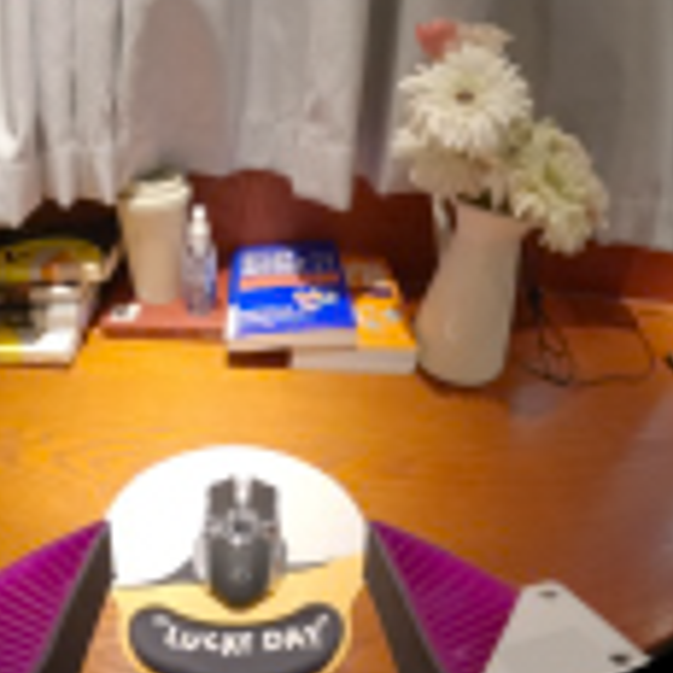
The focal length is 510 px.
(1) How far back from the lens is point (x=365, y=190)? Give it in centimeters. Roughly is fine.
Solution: 70
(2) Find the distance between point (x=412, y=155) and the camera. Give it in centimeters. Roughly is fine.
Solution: 48
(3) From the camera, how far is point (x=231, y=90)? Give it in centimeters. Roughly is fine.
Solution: 54
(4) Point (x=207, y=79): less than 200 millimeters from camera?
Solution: no
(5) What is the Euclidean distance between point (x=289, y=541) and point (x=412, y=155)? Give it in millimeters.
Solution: 373
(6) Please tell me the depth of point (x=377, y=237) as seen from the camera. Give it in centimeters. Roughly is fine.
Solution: 75
